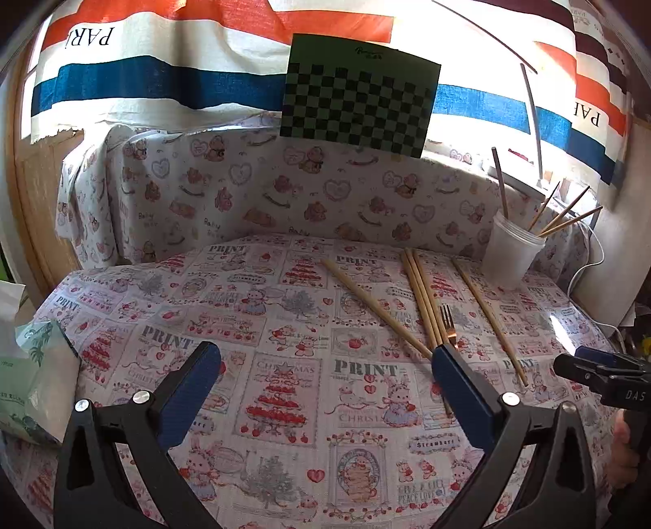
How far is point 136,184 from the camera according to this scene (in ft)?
0.935

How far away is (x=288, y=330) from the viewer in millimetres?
213

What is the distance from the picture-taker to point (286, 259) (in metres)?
0.305

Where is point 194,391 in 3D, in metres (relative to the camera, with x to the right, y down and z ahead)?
(-0.049, 0.045, 0.077)

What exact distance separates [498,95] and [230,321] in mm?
567

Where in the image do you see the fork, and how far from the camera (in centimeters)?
(448, 326), 23.1 centimeters

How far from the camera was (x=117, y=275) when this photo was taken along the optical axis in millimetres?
238

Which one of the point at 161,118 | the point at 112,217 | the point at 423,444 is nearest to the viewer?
the point at 423,444

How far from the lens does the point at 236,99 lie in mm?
275

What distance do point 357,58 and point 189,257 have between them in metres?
0.321

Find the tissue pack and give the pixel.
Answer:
(33, 379)

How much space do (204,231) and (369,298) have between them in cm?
25.7

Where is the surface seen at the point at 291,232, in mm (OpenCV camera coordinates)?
(-47, -56, 355)

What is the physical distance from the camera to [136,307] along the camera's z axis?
0.208 m

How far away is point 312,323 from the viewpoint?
225mm

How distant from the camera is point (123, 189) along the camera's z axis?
10.89 inches

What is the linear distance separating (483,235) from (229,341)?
404mm

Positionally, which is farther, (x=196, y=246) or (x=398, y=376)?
(x=196, y=246)

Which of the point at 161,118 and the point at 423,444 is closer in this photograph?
the point at 423,444
